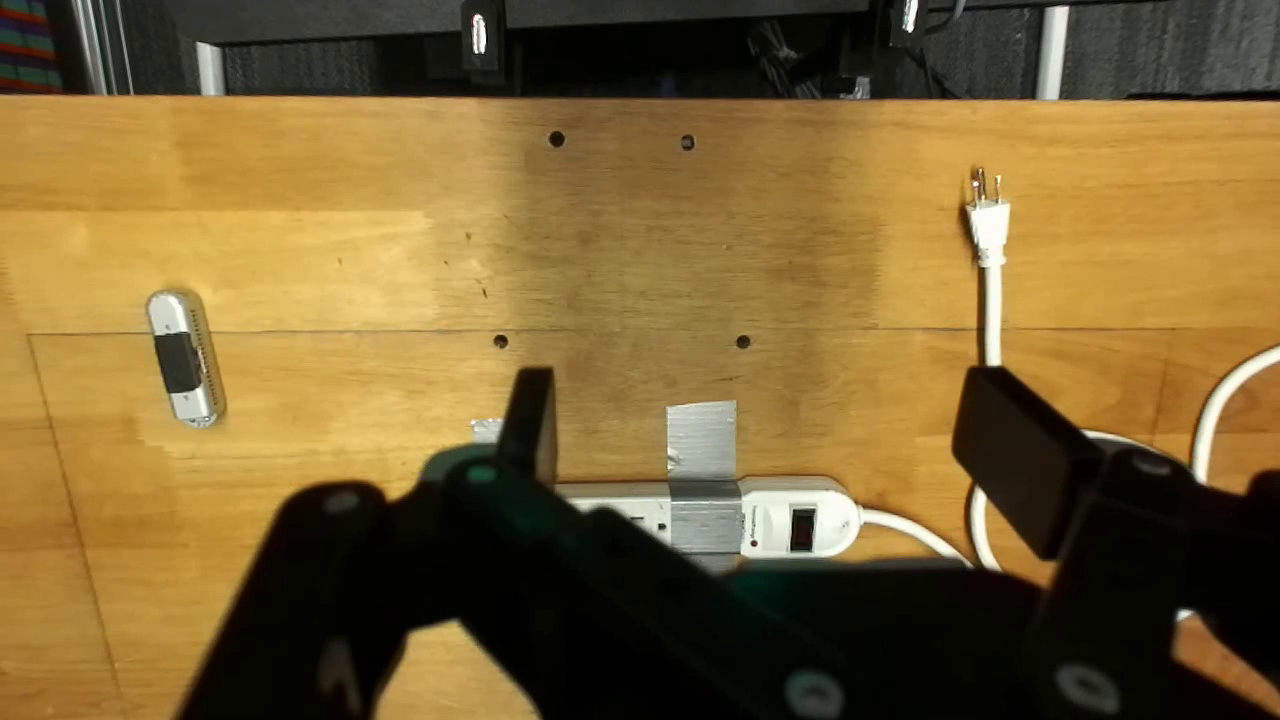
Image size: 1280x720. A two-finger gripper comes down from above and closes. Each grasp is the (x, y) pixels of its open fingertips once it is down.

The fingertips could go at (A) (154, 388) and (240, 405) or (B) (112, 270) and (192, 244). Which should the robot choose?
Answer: A

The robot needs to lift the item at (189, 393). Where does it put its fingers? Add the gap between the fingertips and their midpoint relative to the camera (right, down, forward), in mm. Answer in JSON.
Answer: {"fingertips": [[153, 362], [223, 355]], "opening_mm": 46, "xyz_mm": [-298, -4, 482]}

